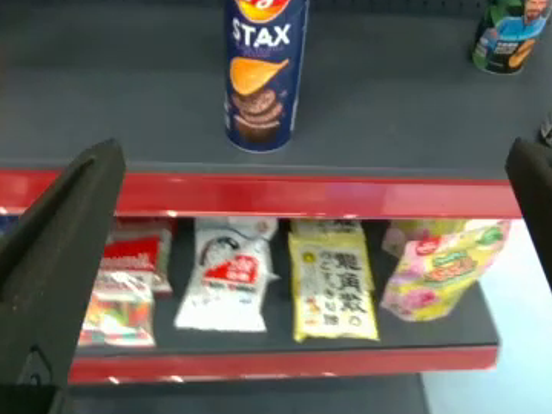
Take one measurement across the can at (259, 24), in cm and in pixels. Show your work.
True size ≈ 6.0 cm
Edge pixels: (226, 24), (305, 24)
Size in the image = 305 - 226 = 79 px
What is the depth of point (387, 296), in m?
0.82
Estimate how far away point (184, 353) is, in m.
0.77
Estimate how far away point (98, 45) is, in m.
0.58
